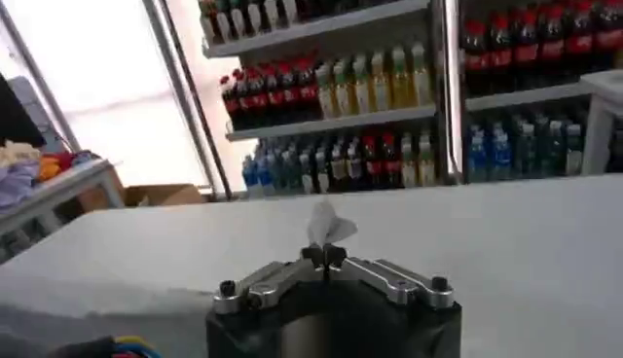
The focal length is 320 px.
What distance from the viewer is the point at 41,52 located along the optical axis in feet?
7.713

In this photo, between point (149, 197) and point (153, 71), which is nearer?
point (153, 71)

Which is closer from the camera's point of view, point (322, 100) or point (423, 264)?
point (423, 264)

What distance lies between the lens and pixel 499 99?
1074 millimetres

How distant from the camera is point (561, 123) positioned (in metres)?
1.102

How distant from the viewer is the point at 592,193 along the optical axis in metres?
0.414

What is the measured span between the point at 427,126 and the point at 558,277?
3.700 ft

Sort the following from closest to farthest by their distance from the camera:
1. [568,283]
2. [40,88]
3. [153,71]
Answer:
[568,283], [153,71], [40,88]

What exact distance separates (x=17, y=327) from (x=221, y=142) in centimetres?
192.0

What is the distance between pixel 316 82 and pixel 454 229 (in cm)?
100.0

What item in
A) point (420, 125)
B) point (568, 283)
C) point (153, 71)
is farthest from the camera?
point (153, 71)

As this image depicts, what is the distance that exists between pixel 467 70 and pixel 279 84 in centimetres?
70.1

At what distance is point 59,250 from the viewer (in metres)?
0.603

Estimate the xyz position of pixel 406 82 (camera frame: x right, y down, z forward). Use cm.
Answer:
(33.2, -37.4, 117.0)

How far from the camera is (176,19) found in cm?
195.0

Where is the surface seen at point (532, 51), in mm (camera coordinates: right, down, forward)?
(701, -431, 1026)

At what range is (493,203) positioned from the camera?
440 mm

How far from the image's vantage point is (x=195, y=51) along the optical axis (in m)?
2.009

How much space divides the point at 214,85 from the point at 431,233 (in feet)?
6.491

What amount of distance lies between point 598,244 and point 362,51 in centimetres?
133.4

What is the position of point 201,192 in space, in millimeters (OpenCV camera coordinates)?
(-880, 54, 2506)

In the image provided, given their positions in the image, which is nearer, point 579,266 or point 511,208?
point 579,266

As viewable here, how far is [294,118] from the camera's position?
1357 mm
